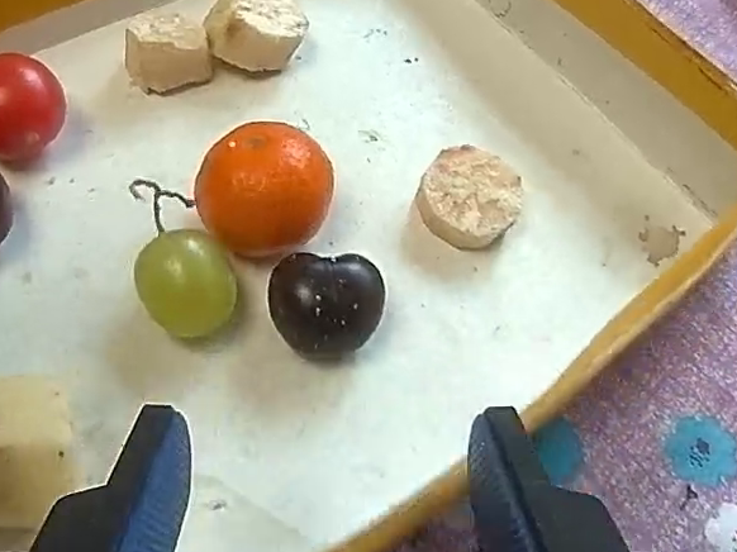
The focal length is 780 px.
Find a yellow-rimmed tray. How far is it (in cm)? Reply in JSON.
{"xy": [457, 18], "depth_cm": 27.5}
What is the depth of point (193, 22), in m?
0.23
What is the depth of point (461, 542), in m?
0.17
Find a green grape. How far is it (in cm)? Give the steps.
Pixel: (184, 275)
Edges: (165, 232), (207, 335)
Apparent span = √((207 - 165)² + (335 - 232)²) = 111 px
True span ≈ 2.7 cm
Depth = focal length · true span / apparent span = 780 · 2.7 / 111 = 19.0 cm
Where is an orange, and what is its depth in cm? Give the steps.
Pixel: (267, 177)
Edges: (217, 236), (313, 140)
Apparent span = √((313 - 217)² + (236 - 140)²) = 136 px
True span ≈ 3.4 cm
Depth = focal length · true span / apparent span = 780 · 3.4 / 136 = 19.5 cm
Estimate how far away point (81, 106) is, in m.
0.23
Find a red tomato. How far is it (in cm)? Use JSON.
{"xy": [14, 109], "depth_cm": 20.1}
